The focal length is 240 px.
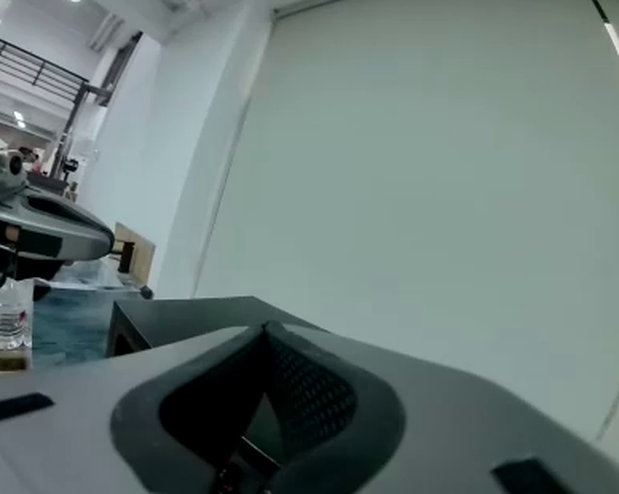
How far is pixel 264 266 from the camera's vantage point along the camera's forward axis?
38.21 inches

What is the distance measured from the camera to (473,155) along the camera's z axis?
655 millimetres

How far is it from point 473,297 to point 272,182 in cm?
82.7

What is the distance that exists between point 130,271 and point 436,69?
162.4 centimetres

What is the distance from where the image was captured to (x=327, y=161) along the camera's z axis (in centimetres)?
87.5

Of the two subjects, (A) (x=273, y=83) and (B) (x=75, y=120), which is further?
(B) (x=75, y=120)

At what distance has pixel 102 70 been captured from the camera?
329.1 centimetres

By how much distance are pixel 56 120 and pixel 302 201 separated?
21.035ft

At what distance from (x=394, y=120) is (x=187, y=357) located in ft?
2.990

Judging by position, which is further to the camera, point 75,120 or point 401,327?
point 75,120

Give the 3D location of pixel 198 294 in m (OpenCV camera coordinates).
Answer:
(-0.547, 0.251, 1.136)

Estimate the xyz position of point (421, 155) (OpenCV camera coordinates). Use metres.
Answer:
(0.374, -0.285, 0.726)

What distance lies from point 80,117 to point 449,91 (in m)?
4.393

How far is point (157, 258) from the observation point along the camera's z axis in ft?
3.236

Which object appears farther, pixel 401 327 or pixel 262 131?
pixel 262 131

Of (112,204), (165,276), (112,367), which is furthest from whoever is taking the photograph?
(112,204)

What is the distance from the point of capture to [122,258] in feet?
3.229

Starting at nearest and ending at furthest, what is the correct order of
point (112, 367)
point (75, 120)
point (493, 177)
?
point (112, 367), point (493, 177), point (75, 120)

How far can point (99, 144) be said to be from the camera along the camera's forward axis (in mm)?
1769

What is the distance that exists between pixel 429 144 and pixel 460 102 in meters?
0.187

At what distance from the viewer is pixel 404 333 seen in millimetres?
724

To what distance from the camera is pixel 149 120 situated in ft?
4.047

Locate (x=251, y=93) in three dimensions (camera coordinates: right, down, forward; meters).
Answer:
(-0.295, -0.819, 1.091)
